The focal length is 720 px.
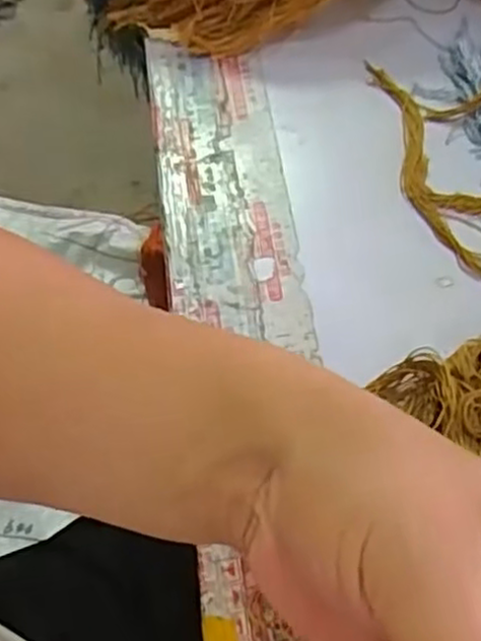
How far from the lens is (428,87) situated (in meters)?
0.544

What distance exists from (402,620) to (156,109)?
1.529 ft

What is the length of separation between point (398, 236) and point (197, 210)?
13.1 centimetres

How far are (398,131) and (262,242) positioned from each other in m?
0.135

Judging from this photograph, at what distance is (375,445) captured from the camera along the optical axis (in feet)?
0.552

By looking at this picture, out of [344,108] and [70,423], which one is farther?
[344,108]

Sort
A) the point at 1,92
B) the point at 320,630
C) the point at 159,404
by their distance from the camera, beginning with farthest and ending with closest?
the point at 1,92
the point at 159,404
the point at 320,630

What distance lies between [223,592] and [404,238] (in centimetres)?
24.9

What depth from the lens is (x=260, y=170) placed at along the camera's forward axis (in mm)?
504

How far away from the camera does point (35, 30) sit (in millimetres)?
1584

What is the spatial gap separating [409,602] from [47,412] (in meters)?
0.142

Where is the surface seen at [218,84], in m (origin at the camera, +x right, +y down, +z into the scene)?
(-0.013, -0.167, 0.557)

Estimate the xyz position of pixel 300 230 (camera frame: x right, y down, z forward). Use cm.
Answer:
(4.0, -5.6, 47.7)

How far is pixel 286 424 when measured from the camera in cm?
19.1

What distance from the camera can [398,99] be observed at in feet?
1.772

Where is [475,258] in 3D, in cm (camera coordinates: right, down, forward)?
(15.0, -3.9, 45.6)

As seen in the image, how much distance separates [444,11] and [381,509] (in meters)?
0.545

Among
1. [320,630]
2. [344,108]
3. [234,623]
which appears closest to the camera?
[320,630]

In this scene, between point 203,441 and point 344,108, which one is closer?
point 203,441

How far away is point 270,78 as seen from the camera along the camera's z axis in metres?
0.561

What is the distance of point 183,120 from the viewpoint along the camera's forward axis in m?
0.541

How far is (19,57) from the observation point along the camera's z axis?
1556mm

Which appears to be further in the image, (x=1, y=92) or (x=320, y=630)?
(x=1, y=92)
